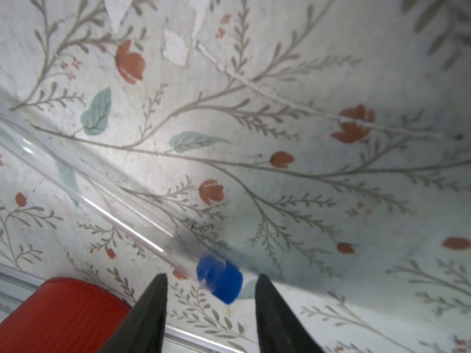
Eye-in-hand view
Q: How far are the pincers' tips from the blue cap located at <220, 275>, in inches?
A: ~0.3 inches
